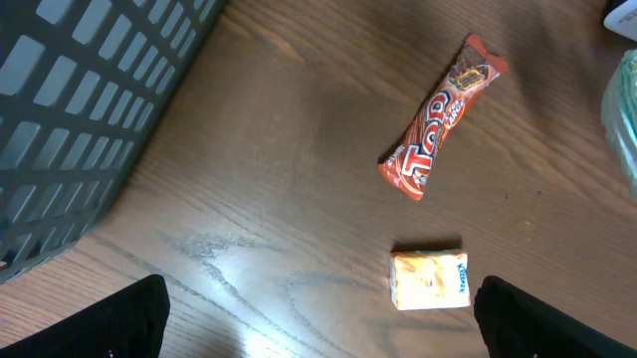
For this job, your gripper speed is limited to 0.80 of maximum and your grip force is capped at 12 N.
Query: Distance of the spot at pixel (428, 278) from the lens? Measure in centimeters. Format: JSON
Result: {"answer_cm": 30.7}
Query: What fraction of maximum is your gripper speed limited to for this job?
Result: My gripper speed is limited to 0.80 of maximum.
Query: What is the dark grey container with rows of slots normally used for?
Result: It is normally used for holding or storing things.
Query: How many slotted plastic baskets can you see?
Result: There is one slotted plastic basket.
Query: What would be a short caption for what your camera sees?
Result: Small items and a basket on a wooden table
